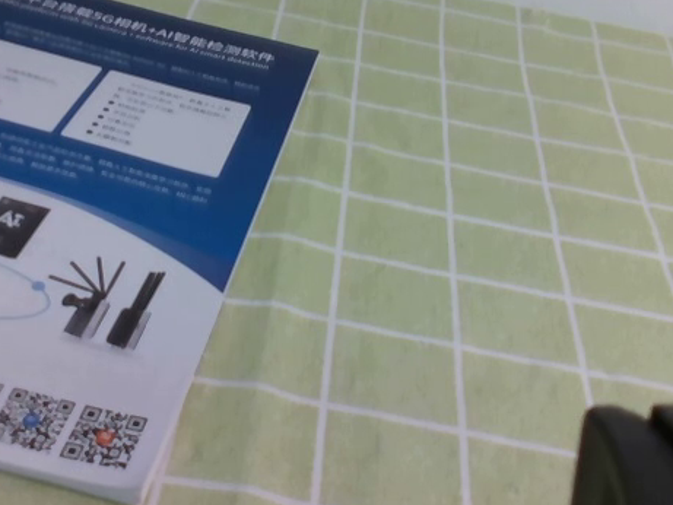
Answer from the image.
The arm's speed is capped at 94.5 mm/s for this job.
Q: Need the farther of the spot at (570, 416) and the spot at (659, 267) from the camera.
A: spot at (659, 267)
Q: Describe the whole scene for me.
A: A blue and white printed booklet or stack of leaflets lies on the left side of a green surface with a white grid pattern. Its cover has Chinese text, pictures of black devices and square codes near the bottom. A dark, blurry shape, probably part of the gripper, pokes in at the lower right.
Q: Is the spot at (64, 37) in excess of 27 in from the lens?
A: No.
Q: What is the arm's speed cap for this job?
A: The arm's speed is capped at 94.5 mm/s.
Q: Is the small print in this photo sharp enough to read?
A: No, the image is soft and most of the small print is too blurry to read.
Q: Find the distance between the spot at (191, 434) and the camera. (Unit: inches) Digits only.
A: 11
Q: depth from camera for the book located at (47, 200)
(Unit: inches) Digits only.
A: 14
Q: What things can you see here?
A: I can see a blue and white printed booklet or stack of leaflets, a green cloth with white grid lines, and a dark blurry object at the lower right edge.
